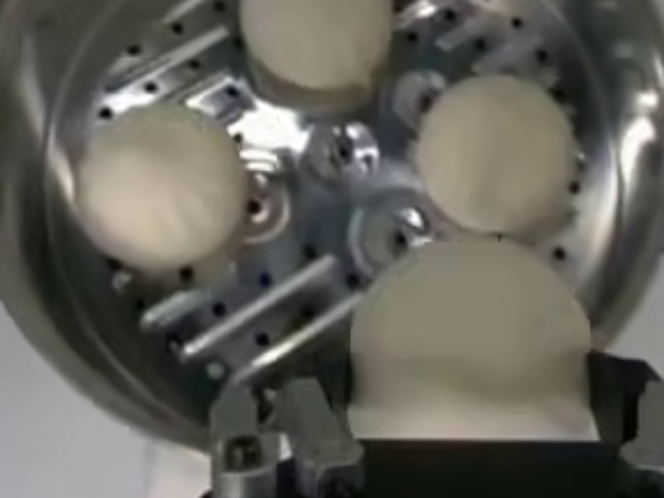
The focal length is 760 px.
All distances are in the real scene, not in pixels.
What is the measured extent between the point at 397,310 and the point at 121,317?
6.94 inches

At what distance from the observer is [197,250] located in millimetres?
353

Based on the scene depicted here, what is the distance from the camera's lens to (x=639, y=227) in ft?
0.98

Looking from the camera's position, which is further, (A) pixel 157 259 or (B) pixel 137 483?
(B) pixel 137 483

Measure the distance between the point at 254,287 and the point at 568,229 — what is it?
0.15m

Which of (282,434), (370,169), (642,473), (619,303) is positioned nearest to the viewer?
(642,473)

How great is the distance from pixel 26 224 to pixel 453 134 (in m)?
0.19

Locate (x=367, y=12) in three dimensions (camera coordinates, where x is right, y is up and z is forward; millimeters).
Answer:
(18, 116, 363)

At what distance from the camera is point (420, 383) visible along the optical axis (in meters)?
0.22

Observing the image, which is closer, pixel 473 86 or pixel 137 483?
pixel 473 86

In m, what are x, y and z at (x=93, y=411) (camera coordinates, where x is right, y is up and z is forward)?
(-0.146, -0.100, 0.503)

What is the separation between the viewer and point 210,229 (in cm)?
35.1

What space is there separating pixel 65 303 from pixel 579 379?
0.23m

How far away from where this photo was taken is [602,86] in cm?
35.6

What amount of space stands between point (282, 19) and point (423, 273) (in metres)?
0.18

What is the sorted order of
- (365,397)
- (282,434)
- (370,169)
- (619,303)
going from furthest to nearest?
(370,169)
(619,303)
(365,397)
(282,434)

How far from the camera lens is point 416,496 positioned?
0.499 ft

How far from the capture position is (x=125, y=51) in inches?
15.60

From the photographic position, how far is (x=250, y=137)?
0.39 metres

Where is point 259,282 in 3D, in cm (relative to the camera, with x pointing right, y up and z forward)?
(-3.3, -1.5, 36.9)

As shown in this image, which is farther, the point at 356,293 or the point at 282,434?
the point at 356,293

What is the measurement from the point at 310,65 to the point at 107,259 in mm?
133

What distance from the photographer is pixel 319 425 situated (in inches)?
6.70
